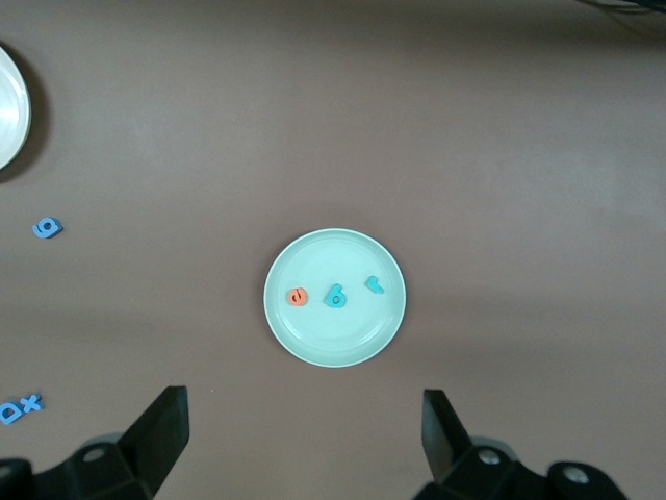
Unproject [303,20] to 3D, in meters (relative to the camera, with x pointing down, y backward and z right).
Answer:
(-0.313, -0.542, -0.044)

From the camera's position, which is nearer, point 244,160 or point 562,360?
point 244,160

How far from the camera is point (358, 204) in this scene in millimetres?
574

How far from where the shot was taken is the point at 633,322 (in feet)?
1.984

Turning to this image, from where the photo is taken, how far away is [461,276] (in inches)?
23.22

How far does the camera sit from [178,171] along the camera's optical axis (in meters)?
0.562

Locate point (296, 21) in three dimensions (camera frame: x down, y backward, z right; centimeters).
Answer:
(-31.2, -54.2, -5.4)

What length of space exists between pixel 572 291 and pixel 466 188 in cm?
22.5

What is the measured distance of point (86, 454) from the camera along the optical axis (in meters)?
0.102

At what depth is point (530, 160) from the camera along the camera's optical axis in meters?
0.572

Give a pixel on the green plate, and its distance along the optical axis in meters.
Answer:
(334, 339), 0.592 meters

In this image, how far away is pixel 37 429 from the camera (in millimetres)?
603

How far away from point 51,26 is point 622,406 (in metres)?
0.992

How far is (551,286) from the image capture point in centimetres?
59.5

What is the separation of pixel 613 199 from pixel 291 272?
0.479 meters

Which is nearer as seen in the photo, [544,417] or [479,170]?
[479,170]

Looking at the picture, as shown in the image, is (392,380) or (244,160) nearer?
(244,160)

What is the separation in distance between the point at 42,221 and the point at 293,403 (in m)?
0.445
